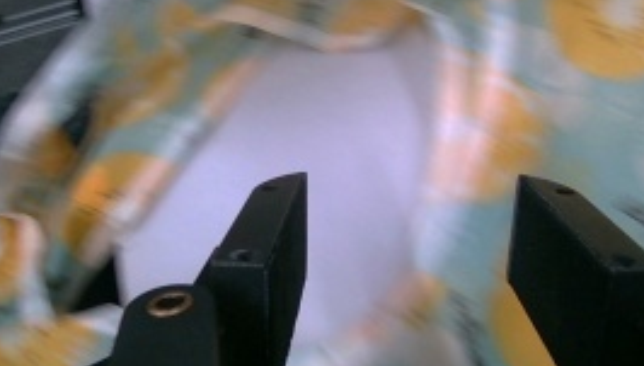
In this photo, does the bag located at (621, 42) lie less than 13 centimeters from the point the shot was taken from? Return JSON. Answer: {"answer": false}
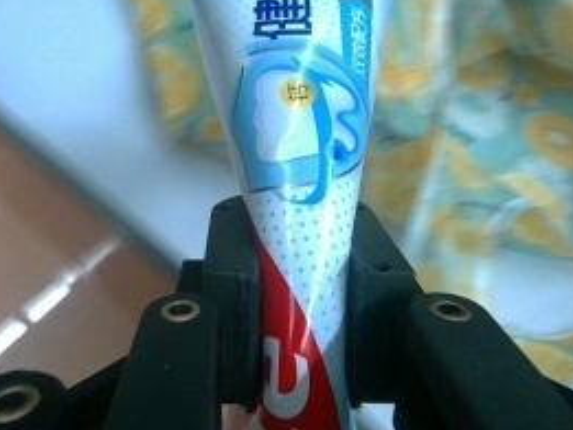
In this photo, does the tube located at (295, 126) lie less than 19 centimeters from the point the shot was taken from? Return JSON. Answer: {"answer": true}
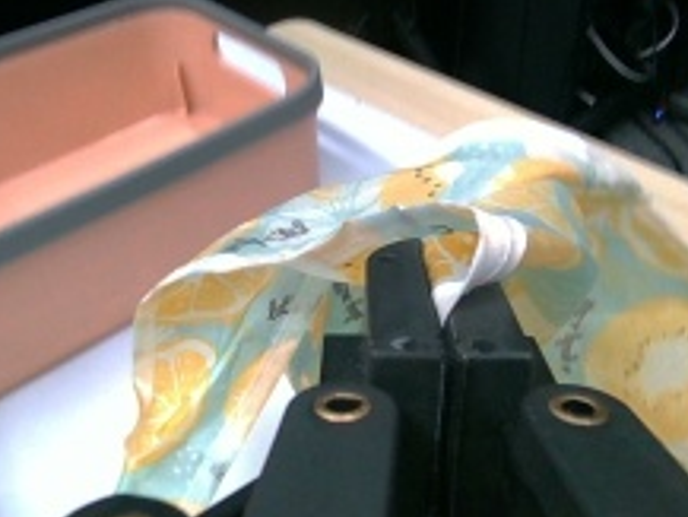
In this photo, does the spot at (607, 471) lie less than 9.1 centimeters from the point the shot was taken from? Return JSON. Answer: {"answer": true}
